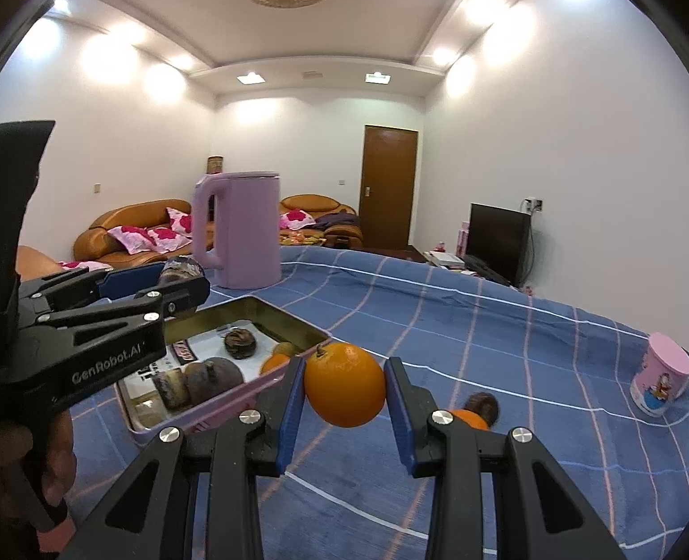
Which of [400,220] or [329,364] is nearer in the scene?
[329,364]

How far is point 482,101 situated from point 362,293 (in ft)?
8.475

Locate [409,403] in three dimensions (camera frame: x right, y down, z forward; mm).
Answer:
(21, 40, 81)

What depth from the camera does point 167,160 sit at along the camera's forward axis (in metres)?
2.899

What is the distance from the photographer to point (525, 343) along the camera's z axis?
330 millimetres

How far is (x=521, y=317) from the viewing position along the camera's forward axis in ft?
1.150

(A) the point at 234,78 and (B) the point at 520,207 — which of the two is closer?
(B) the point at 520,207

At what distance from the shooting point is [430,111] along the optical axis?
355.5cm

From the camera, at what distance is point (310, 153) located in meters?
4.087

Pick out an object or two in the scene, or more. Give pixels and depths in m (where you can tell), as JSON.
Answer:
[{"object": "dark fruit", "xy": [484, 404], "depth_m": 0.191}, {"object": "pink mug", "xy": [660, 381]}]

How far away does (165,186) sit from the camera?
2.953 m

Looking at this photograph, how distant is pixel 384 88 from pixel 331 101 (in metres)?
0.905

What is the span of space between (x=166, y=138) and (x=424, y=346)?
401.9cm

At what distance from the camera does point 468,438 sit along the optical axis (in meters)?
0.060

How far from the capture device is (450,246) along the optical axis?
2.898 metres

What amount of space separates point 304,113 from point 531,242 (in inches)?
156.12

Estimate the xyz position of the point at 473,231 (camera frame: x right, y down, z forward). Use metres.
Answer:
(1.019, -0.392, 1.975)

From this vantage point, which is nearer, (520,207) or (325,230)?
(520,207)
